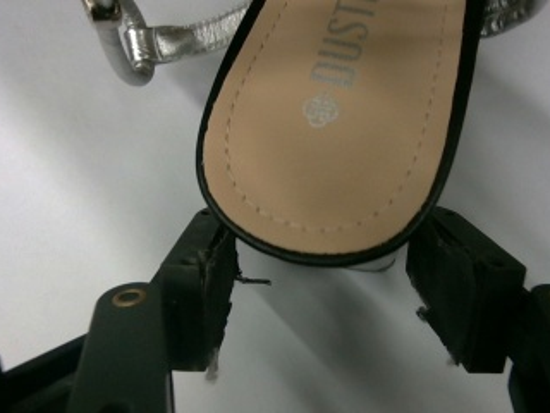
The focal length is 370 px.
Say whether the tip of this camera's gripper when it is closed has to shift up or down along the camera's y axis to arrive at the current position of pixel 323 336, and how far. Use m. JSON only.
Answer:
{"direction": "down", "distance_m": 0.035}

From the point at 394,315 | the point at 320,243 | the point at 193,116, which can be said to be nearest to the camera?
the point at 320,243

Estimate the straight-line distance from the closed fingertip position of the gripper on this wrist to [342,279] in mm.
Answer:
22

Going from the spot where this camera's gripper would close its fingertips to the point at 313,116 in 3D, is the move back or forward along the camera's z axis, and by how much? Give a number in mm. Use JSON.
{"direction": "back", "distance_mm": 22}

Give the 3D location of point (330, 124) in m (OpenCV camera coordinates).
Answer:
(0.013, -0.020, 0.089)

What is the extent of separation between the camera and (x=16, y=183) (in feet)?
0.465

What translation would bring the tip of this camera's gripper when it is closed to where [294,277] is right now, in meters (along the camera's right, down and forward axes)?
(-0.007, 0.017, 0.011)

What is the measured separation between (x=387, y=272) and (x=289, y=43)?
0.075m

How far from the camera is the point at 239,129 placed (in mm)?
86

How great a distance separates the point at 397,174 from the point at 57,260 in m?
0.119

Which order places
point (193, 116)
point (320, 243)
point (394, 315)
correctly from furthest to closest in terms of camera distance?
point (193, 116) > point (394, 315) > point (320, 243)

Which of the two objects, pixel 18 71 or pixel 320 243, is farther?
pixel 18 71

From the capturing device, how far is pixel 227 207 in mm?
72

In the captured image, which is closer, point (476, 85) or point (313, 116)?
point (313, 116)

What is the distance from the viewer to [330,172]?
0.085 meters

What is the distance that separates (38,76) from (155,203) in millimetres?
73

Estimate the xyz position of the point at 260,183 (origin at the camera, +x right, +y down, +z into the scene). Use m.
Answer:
(-0.003, -0.005, 0.079)

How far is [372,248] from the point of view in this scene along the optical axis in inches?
2.63

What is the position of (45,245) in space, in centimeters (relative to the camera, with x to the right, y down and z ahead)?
(-8.2, 1.4, 13.6)

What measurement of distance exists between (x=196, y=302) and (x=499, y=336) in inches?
2.23

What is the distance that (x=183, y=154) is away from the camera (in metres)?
0.136

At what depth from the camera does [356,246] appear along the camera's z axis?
0.221 feet

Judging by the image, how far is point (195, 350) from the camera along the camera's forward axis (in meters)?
0.070

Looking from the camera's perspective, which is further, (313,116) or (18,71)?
(18,71)

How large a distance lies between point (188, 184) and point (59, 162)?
5.1cm

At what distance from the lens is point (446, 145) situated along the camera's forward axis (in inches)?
3.16

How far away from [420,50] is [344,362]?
0.092m
